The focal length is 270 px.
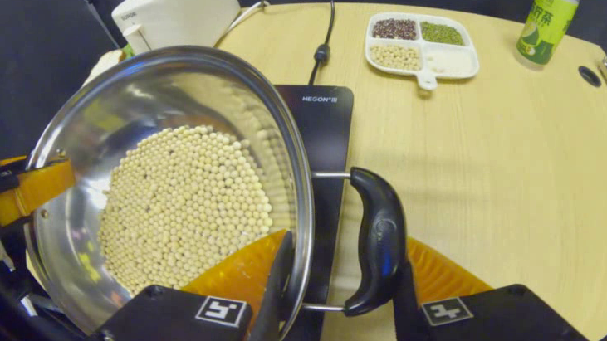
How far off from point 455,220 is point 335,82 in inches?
8.40

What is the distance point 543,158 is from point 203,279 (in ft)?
1.040

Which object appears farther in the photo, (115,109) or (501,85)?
(501,85)

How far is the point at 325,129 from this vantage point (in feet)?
0.697

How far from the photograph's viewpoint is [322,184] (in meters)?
0.190

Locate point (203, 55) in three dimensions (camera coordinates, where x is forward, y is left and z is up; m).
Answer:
(0.162, 0.074, 0.088)

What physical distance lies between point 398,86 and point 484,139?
0.390 ft

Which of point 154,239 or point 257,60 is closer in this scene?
point 154,239

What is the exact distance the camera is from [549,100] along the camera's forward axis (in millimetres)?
227

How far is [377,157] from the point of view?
239 mm

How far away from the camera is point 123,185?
207 mm

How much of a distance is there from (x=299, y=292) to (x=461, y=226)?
0.161 m

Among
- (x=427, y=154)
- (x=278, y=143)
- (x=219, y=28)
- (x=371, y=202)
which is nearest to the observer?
(x=371, y=202)

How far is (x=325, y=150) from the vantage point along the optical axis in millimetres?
203

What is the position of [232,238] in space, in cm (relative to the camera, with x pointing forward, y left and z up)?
(17.6, 4.9, -5.4)

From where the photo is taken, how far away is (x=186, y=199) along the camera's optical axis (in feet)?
0.637

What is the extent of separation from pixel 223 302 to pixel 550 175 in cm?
30.4

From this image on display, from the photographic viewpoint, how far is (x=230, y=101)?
0.593ft

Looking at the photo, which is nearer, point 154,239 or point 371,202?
point 371,202

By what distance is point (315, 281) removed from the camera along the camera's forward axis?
0.160m

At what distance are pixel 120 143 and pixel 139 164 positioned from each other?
33 millimetres

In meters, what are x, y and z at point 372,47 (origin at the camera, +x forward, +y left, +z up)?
(0.294, -0.085, 0.174)

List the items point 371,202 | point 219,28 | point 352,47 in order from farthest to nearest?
point 219,28
point 352,47
point 371,202
